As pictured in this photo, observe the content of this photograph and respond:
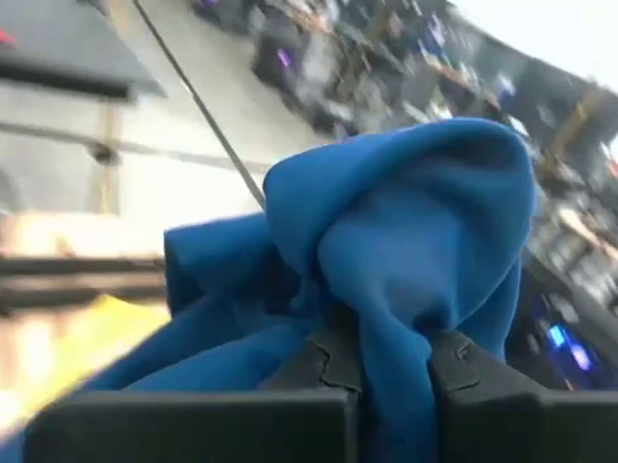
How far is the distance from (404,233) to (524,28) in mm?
3927

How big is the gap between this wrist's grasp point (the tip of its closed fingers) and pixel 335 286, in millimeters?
24

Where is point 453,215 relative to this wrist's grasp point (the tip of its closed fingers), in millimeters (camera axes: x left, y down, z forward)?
(-15, -23, -12)

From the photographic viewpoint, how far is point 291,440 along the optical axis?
0.034 meters

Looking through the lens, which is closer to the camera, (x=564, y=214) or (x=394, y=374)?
(x=394, y=374)

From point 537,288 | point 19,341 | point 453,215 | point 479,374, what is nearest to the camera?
point 479,374

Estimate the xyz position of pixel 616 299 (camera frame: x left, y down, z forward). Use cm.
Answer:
(-186.0, 41.0, 236.7)

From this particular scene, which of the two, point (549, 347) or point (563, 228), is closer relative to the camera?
point (549, 347)

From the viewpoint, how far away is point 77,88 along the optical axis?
2.544 feet

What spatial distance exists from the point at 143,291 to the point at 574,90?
3.151 metres

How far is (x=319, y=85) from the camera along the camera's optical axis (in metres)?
4.158

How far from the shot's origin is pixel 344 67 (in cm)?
400.5

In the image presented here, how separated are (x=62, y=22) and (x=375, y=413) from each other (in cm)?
108.4

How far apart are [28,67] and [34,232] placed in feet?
1.036

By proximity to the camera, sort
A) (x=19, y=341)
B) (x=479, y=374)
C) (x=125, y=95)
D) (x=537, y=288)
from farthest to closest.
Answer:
(x=537, y=288)
(x=125, y=95)
(x=19, y=341)
(x=479, y=374)

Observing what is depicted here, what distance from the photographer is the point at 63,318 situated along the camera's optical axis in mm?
511

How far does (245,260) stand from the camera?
0.392ft

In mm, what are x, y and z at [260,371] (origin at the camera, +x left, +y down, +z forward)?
(10, 29, 87)

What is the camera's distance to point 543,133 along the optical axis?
9.304 feet

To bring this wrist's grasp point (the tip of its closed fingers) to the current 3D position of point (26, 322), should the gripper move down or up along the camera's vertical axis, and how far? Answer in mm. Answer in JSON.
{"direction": "down", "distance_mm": 83}

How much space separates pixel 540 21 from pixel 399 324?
3.935 meters

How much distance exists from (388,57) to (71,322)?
12.664ft

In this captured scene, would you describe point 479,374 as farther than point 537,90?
No

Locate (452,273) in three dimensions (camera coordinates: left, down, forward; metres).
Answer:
(-0.033, 0.010, 0.094)

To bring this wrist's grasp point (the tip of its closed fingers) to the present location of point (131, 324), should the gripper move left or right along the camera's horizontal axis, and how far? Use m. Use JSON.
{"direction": "left", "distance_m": 0.227}

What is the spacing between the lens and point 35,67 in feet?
2.356

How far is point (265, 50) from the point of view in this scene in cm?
441.6
